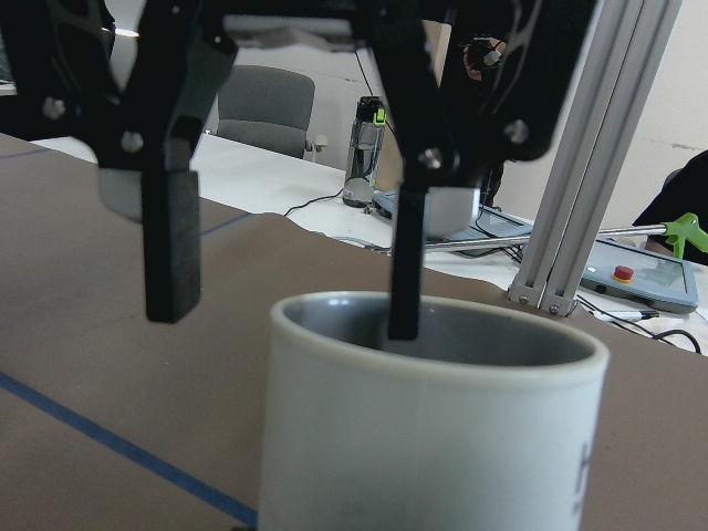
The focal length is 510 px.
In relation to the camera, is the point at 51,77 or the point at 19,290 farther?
the point at 19,290

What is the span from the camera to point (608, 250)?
1.020 m

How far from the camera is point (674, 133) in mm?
2115

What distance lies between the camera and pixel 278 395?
12.0cm

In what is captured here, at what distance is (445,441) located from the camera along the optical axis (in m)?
0.102

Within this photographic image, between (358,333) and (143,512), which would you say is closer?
(358,333)

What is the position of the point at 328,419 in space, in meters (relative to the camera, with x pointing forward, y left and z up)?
(0.108, 0.006, -0.033)

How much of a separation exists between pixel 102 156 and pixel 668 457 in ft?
1.413

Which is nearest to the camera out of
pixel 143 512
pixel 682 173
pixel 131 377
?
pixel 143 512

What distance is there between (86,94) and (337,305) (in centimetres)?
8.8

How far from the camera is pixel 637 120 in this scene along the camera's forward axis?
465 mm

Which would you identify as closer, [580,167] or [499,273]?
[580,167]

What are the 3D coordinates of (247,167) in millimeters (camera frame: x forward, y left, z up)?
(1309, 277, 246)

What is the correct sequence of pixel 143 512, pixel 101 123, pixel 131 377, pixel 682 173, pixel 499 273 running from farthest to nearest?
1. pixel 682 173
2. pixel 499 273
3. pixel 131 377
4. pixel 143 512
5. pixel 101 123

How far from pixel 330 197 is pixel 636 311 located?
661mm

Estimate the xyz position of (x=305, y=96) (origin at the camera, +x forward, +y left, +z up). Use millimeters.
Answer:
(2317, 224, 756)

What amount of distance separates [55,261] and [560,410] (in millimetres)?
540

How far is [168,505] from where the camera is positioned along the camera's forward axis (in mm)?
287

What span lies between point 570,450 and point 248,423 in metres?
0.279

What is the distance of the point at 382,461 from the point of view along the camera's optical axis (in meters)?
0.105

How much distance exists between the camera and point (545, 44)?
0.370ft

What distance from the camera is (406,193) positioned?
0.417 ft

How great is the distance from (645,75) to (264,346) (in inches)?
16.12
